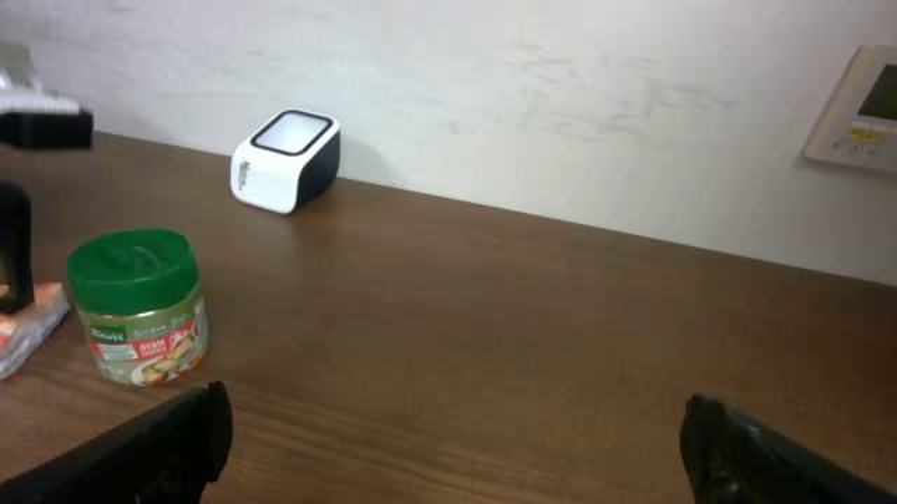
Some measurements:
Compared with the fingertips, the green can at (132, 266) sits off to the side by 18.6 centimetres to the left.
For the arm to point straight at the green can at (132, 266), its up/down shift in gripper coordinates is 4.8 centimetres down.
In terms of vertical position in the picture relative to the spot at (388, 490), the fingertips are further up.
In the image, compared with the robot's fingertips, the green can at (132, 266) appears higher.
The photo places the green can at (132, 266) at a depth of 26.7 centimetres.
